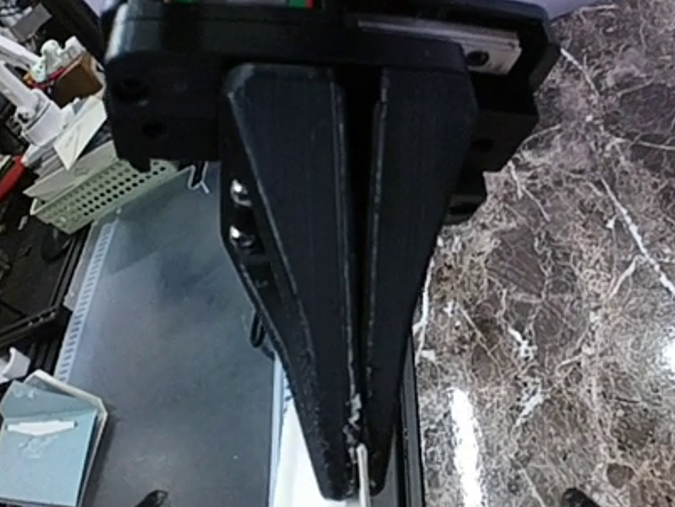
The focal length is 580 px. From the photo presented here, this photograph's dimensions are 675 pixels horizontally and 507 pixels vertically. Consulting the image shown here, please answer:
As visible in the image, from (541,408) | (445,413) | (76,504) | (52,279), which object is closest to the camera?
(541,408)

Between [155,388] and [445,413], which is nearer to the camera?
[445,413]

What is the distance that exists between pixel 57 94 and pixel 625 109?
1.264 metres

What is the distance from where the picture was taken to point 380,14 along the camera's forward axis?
114 millimetres

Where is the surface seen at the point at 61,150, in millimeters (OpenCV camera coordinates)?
(-429, -156, 814)

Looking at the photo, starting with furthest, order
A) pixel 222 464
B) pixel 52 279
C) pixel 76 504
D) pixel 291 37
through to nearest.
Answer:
pixel 52 279
pixel 76 504
pixel 222 464
pixel 291 37

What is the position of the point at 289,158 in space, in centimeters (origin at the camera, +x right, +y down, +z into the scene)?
(-0.8, -1.6, 9.9)

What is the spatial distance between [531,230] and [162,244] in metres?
0.475

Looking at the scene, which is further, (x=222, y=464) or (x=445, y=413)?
(x=222, y=464)

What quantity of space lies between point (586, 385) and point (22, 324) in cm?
75.1

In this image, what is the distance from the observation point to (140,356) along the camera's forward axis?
0.610 meters

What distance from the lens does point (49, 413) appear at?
60.3 centimetres

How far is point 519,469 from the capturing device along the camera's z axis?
1.113ft

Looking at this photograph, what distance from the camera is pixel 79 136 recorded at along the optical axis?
0.775m

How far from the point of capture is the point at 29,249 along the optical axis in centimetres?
305.8

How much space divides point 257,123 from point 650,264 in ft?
1.184

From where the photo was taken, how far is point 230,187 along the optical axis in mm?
134

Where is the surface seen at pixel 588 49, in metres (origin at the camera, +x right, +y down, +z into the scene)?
(0.259, -0.210, 0.531)

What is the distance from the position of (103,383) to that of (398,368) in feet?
1.981

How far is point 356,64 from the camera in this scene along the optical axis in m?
0.104

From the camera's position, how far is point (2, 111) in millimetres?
2865

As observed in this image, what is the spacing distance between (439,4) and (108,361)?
0.627 metres
